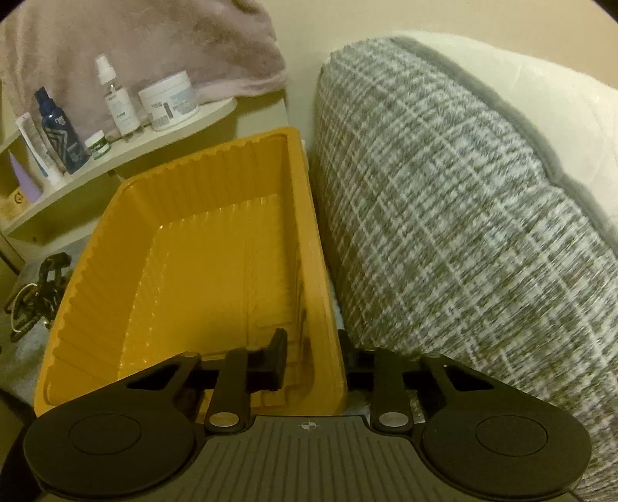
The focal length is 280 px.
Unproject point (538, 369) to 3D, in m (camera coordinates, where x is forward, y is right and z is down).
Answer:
(0.071, 0.080, 0.036)

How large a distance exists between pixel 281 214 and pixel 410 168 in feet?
0.471

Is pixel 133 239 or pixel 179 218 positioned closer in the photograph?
pixel 133 239

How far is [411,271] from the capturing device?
0.414 feet

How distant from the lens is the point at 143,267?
244 millimetres

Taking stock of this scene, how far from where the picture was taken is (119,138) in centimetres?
32.2

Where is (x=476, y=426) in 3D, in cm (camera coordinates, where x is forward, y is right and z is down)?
(4.8, 3.6, 3.5)

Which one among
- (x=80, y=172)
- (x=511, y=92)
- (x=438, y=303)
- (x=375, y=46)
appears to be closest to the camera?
(x=438, y=303)

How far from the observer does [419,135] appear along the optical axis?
127mm

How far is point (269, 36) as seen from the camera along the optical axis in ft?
0.829

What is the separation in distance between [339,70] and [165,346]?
245 millimetres

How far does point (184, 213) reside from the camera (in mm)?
279

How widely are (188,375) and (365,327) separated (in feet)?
0.357

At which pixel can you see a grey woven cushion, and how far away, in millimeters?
(462, 212), 107 millimeters

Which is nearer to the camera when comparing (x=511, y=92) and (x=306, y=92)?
(x=511, y=92)

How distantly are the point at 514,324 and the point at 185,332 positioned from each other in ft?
0.652

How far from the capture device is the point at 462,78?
0.414ft

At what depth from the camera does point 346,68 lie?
0.575ft
